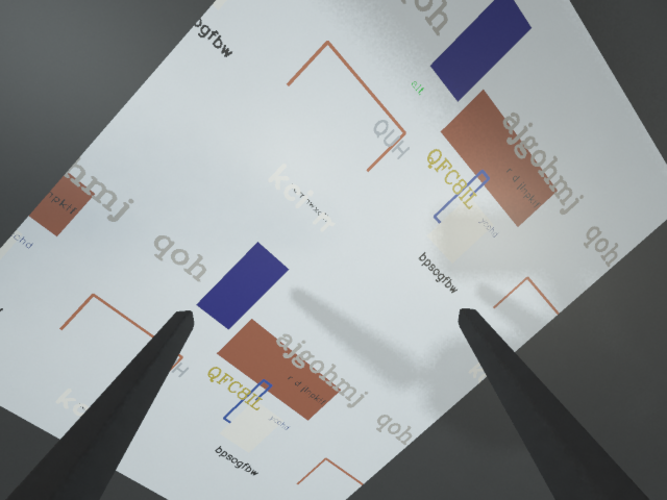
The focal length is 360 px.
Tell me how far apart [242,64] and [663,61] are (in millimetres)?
182

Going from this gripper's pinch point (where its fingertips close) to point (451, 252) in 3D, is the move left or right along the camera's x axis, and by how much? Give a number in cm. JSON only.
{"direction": "right", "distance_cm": 5.8}

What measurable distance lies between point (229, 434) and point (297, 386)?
43mm

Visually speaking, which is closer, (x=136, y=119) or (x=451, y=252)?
(x=136, y=119)

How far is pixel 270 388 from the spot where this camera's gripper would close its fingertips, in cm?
9.1

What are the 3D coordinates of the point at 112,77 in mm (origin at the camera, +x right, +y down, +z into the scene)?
(-82, -64, 134)

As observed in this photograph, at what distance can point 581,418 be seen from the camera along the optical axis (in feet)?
0.70

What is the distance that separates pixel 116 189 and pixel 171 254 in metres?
0.03

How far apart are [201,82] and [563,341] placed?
215 mm

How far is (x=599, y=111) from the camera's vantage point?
16.2 centimetres

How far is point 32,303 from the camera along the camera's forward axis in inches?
6.04

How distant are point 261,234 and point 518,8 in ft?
0.46

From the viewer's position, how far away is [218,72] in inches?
5.44

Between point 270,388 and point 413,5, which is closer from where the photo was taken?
point 413,5

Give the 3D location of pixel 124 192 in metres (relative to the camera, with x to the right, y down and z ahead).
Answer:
(-0.084, -0.023, 0.146)

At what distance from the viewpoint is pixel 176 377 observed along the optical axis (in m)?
0.17

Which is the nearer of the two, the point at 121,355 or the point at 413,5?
the point at 413,5

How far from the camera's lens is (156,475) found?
186 mm

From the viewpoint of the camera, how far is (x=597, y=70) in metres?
0.16

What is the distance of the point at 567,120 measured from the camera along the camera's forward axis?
161mm

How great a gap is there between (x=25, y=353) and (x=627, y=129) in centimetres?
28.8

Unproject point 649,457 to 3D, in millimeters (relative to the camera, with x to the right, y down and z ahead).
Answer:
(201, 132, 230)

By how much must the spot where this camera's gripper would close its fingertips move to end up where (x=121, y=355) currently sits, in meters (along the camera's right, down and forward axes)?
(-0.095, 0.028, 0.057)

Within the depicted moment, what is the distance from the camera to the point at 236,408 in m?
0.18

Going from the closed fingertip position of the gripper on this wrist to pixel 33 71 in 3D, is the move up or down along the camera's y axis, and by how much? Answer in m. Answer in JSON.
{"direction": "up", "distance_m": 0.085}
